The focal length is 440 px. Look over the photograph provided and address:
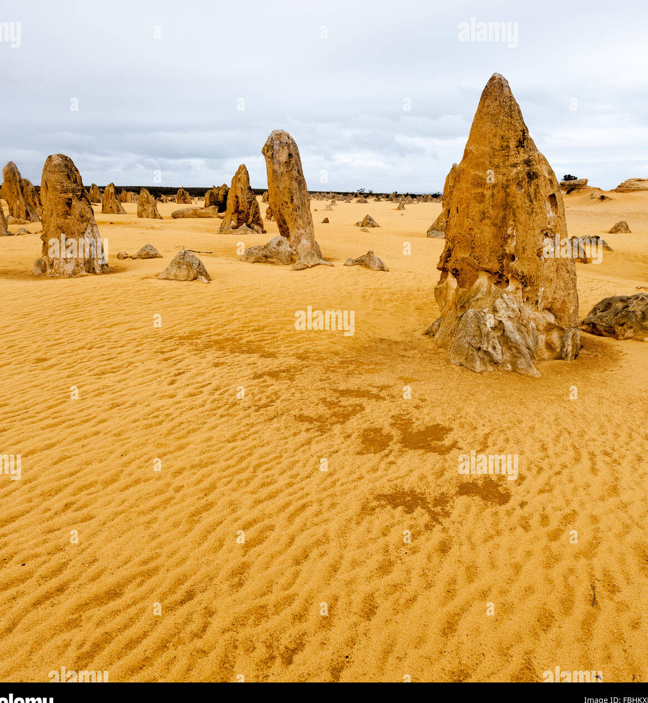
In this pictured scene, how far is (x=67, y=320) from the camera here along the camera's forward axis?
9095 mm

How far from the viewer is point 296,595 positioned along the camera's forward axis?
128 inches

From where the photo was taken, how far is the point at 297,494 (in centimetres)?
439

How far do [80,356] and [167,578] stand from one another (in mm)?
5371

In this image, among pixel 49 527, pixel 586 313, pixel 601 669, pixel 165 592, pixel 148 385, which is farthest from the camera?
pixel 586 313

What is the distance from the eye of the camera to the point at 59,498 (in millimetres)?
4190

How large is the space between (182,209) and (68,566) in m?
33.8

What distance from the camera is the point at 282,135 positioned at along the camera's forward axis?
55.6ft

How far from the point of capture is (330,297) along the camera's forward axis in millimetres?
11805

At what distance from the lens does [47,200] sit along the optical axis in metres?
12.5

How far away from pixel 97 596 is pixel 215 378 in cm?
396

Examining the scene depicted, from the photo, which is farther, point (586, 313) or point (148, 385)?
point (586, 313)

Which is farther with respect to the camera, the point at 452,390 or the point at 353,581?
the point at 452,390

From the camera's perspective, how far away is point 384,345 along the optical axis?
885 cm

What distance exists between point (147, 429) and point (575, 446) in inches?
204

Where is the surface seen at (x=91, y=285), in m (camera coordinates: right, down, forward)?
(-5.98, -1.70, 11.24)

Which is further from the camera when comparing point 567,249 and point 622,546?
point 567,249

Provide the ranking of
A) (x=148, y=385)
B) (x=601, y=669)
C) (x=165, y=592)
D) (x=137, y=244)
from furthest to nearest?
(x=137, y=244) > (x=148, y=385) > (x=165, y=592) > (x=601, y=669)

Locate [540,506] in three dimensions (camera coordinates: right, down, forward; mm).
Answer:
(2079, 1490, 4216)

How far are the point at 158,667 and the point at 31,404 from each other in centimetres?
448

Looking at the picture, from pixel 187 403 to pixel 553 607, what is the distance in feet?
15.6

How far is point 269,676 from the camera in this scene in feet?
8.82

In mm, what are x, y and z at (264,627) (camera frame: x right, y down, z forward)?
(-402, 1883, 2997)
